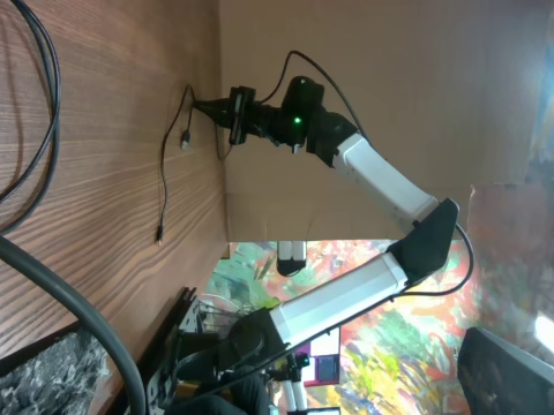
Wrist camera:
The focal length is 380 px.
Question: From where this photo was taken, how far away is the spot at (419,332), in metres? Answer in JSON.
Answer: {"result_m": 2.567}

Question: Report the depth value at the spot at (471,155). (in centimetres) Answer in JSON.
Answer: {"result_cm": 92.8}

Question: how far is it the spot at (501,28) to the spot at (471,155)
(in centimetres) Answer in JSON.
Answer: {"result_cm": 29.8}

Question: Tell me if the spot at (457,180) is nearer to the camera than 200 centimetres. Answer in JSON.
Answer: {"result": true}

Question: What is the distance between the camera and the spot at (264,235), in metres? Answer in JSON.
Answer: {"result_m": 1.012}

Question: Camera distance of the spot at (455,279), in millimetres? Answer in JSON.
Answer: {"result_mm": 2452}

